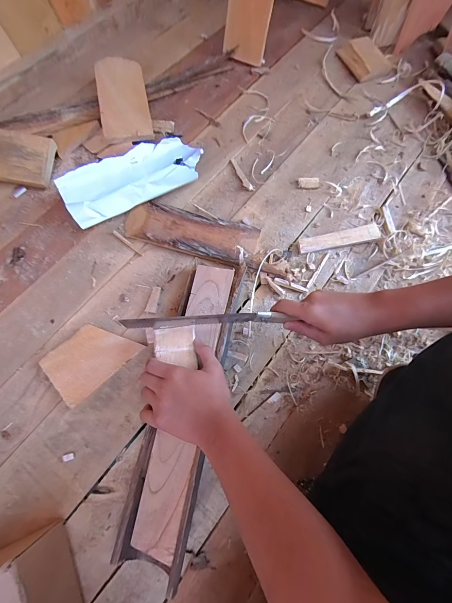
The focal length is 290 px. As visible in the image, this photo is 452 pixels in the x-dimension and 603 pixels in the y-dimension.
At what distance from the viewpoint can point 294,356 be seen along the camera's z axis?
18.91 inches

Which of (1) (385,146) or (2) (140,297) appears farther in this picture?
(1) (385,146)

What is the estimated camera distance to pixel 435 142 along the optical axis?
616 mm

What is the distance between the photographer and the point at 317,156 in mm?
607

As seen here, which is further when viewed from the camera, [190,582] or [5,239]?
[5,239]

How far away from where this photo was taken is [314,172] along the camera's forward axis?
0.594 m

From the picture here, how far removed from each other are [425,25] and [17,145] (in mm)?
917

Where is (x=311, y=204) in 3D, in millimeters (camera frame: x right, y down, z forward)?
(169, -190, 568)

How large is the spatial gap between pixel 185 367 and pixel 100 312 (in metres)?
0.201

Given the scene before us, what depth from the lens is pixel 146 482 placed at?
0.375 metres

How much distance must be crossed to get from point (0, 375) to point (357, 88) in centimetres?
92.4

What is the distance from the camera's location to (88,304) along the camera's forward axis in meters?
0.495

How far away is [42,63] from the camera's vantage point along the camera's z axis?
618 millimetres

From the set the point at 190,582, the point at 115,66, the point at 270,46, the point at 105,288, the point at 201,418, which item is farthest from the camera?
the point at 270,46

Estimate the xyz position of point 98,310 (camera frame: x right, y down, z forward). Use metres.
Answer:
(-0.219, 0.015, 0.494)

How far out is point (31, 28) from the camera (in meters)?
0.618

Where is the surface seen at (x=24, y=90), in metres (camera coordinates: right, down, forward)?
(-0.434, -0.454, 0.620)

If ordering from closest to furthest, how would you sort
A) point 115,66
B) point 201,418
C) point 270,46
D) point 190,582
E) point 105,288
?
point 201,418 < point 190,582 < point 105,288 < point 115,66 < point 270,46

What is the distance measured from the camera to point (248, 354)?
47.6 cm

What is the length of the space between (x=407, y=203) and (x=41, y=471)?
2.568ft

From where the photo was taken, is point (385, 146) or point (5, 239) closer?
point (5, 239)

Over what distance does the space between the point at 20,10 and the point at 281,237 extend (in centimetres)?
71.5

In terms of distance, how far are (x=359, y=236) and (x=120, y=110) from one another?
53.2 centimetres
